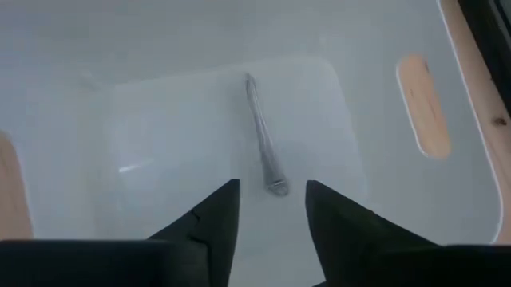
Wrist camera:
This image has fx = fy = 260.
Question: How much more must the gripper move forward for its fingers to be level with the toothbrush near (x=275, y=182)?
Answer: approximately 5.3 cm

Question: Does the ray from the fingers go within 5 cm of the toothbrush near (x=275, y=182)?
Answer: yes

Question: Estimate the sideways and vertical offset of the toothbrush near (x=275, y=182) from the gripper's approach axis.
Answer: right 0.3 cm / down 2.6 cm

